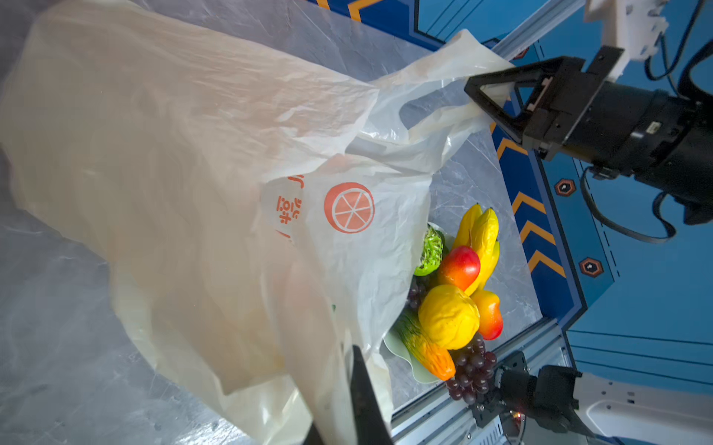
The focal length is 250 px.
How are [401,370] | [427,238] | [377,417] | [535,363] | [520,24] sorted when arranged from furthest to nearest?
[520,24], [535,363], [401,370], [427,238], [377,417]

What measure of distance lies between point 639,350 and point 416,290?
629 mm

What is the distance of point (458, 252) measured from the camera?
0.375 metres

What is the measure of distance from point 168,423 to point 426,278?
1.143 ft

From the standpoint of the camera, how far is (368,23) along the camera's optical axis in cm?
59.4

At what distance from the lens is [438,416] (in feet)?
1.411

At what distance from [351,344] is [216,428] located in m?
0.304

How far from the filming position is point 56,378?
23.0 cm

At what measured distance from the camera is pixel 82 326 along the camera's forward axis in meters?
0.245

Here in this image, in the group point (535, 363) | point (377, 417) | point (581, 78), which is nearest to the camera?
point (377, 417)

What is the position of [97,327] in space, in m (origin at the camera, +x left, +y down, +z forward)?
(0.251, 0.103, 0.251)

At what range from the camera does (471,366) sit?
362 mm

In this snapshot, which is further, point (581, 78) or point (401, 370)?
point (401, 370)

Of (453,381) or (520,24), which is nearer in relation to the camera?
(453,381)

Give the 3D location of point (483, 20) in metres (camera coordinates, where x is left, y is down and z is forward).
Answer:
(-0.356, -0.484, 0.654)

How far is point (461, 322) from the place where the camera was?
319 mm

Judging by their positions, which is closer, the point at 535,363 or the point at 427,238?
the point at 427,238

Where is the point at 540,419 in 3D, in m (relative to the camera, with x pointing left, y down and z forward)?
(-0.320, 0.313, 0.415)

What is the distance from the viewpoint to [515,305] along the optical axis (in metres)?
0.614

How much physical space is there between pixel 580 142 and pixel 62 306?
486 millimetres

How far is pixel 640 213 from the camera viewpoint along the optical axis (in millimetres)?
552

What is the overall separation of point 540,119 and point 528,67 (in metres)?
0.058

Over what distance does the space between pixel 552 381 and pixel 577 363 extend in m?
0.383
